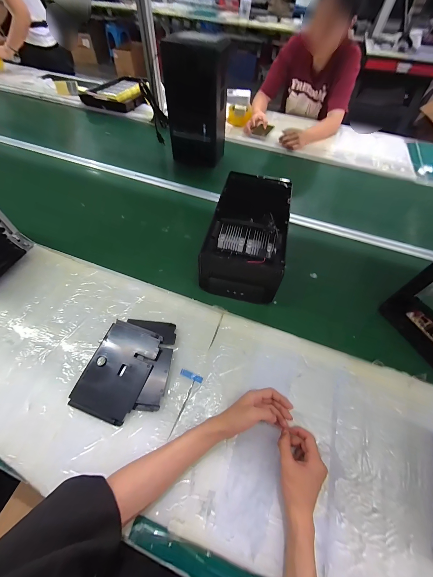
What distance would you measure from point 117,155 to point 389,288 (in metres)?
1.476

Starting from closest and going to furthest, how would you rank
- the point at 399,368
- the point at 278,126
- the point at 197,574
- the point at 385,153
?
the point at 197,574 → the point at 399,368 → the point at 385,153 → the point at 278,126

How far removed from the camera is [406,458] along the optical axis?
0.427m

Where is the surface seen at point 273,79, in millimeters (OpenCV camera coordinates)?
(302, -1102, 1227)

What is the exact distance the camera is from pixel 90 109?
3.975ft

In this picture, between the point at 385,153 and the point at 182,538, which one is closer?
the point at 182,538

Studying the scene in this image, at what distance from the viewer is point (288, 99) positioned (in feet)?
4.133

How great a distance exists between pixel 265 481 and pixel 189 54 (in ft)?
3.637

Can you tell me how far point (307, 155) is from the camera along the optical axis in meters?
1.009

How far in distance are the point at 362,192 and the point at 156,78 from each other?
966 millimetres

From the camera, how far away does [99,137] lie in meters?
1.280

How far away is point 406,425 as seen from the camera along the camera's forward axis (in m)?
0.458

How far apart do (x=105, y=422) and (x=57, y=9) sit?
2.286 meters

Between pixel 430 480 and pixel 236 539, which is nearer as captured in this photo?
pixel 236 539

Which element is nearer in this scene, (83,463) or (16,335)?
(83,463)

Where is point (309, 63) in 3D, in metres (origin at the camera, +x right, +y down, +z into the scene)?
(0.454, -1.097, 1.133)

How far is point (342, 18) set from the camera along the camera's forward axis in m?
0.912

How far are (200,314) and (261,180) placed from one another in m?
0.427

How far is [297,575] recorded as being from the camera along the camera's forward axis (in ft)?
1.040

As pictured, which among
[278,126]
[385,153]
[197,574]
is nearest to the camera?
[197,574]

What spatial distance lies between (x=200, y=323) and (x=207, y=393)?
155mm

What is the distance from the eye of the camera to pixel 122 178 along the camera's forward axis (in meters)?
0.901

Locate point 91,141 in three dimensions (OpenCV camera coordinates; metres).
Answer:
(-0.715, -0.844, 1.335)
